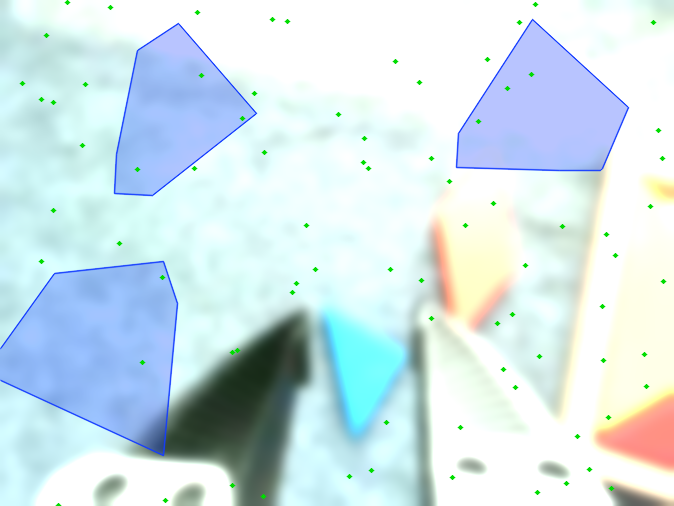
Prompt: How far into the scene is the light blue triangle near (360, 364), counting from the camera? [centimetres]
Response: 16.7 centimeters

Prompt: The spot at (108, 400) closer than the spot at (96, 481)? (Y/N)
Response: N

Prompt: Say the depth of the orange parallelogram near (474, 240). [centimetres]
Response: 17.7 centimeters

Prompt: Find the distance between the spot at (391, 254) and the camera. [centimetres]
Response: 18.7 centimeters

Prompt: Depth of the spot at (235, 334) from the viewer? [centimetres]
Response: 18.0 centimeters

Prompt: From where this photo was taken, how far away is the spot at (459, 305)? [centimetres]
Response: 17.0 centimeters

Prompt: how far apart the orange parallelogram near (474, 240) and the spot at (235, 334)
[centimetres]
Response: 9.6 centimeters

